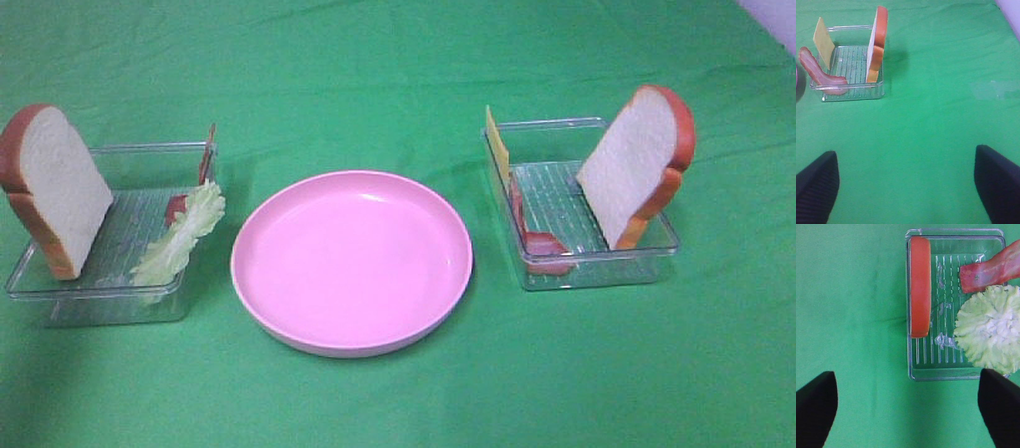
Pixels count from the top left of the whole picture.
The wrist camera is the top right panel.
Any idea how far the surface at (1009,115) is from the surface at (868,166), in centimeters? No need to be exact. I get 27 centimeters.
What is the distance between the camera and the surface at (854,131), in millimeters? Its depth is about 411 millimeters.
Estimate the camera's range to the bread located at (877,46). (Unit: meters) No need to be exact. About 0.40 meters from the camera.
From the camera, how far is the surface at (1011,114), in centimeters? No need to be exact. Maybe 44 centimeters.
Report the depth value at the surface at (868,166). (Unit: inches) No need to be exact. Depth: 15 inches.
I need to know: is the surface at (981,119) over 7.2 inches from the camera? Yes.
